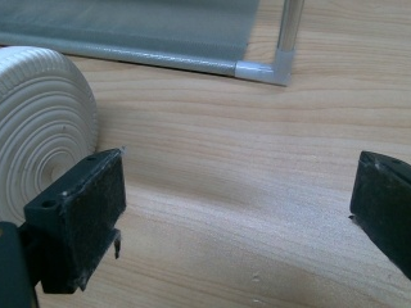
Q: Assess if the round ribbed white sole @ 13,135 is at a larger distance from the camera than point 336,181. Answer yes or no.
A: No
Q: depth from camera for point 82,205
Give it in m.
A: About 0.072m
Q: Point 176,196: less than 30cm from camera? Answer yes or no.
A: Yes
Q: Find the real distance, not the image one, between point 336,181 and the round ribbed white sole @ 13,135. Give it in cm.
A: About 14.8cm
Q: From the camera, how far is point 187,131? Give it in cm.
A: About 16.9cm
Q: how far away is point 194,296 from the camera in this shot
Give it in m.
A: About 0.120m
